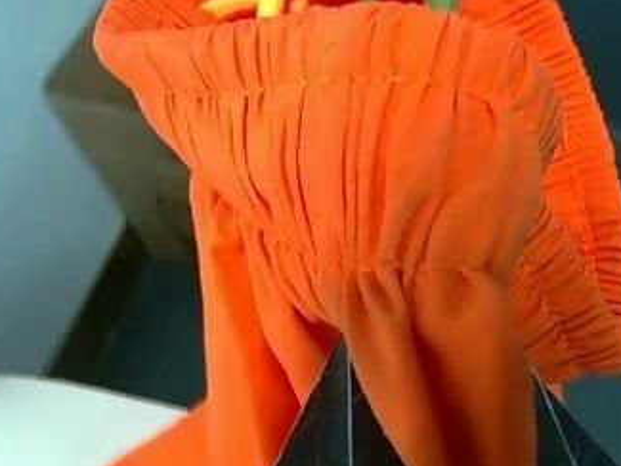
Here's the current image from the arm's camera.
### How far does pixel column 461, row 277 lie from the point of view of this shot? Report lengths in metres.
Approximately 0.065 metres.

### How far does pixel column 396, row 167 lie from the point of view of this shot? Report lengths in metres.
Approximately 0.066 metres.

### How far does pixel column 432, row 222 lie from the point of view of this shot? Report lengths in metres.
Approximately 0.066 metres.

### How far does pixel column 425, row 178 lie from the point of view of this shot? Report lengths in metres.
Approximately 0.066 metres.

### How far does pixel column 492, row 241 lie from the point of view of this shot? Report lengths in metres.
Approximately 0.066 metres.

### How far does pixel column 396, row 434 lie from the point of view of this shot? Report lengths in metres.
Approximately 0.063 metres.

